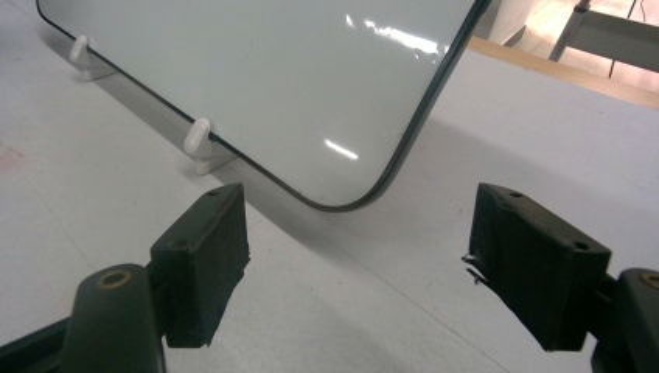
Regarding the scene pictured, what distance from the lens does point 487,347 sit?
0.490 feet

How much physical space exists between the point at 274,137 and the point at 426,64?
84 mm

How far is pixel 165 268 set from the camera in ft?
0.22

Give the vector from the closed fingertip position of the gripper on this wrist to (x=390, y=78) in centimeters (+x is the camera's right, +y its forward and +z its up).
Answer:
(1.9, 3.9, 5.5)

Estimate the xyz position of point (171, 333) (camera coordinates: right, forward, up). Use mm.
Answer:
(-32, 69, -30)

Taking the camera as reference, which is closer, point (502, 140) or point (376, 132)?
point (376, 132)

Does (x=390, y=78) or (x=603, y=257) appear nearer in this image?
(x=603, y=257)

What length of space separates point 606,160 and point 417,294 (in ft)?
0.64

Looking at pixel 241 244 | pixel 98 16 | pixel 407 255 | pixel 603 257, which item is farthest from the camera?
pixel 98 16

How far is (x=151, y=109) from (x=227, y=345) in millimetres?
201

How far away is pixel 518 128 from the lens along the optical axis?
272 mm

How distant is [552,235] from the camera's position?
71 mm

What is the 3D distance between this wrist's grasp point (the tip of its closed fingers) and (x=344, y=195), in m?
0.05

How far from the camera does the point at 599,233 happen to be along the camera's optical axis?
200 millimetres

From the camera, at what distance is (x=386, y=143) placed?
0.15 meters

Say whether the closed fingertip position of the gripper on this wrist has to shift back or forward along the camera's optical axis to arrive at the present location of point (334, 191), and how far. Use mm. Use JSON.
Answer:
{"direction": "forward", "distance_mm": 50}

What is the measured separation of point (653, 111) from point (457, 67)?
0.557 ft

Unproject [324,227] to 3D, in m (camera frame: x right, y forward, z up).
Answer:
(-0.003, 0.192, -0.024)

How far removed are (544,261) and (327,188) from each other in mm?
104

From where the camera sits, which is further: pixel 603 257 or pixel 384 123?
pixel 384 123

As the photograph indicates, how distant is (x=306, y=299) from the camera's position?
0.16 metres

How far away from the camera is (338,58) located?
0.540ft

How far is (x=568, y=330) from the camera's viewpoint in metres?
0.07

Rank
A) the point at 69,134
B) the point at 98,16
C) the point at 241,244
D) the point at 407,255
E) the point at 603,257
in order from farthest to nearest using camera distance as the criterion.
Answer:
the point at 98,16 → the point at 69,134 → the point at 407,255 → the point at 241,244 → the point at 603,257

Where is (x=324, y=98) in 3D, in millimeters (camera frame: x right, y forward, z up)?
(-2, 167, 43)

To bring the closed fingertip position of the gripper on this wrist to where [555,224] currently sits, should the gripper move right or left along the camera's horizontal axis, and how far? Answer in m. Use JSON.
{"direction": "right", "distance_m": 0.042}

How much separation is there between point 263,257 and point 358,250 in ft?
0.17
